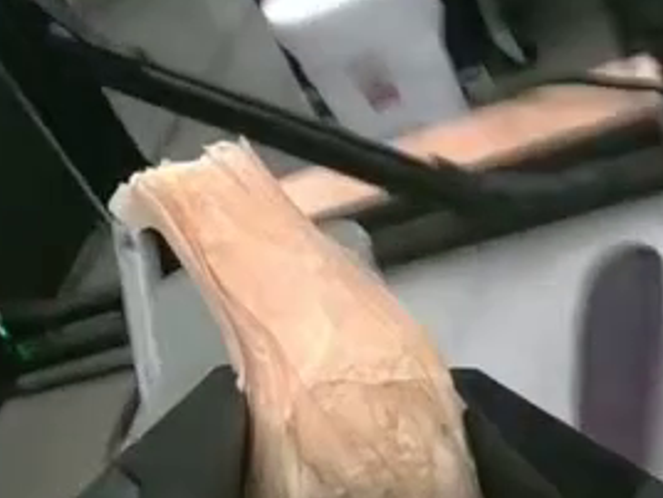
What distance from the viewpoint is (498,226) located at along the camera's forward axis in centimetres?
50.7

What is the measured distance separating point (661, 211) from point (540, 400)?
0.145 m

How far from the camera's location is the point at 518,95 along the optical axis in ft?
2.106

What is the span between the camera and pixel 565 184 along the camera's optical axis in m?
0.491

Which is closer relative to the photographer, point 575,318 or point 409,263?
point 575,318

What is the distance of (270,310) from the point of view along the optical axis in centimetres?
10.4

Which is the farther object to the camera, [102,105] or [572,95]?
[572,95]

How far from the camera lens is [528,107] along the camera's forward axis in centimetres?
61.7

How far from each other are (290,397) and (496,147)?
0.515 metres

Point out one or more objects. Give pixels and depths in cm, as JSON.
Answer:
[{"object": "pale beige knobbly bulb", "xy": [317, 439], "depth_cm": 8.7}]

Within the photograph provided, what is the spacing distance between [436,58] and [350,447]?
2330 millimetres

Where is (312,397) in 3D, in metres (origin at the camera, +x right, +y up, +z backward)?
(-0.002, -0.017, -0.091)

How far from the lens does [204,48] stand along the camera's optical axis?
3.844 metres

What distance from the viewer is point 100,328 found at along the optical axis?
640 millimetres

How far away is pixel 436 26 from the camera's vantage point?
2313 mm

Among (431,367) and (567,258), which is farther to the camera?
(567,258)

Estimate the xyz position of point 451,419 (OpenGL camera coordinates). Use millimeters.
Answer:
(13, -19, -92)

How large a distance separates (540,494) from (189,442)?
3.4 centimetres
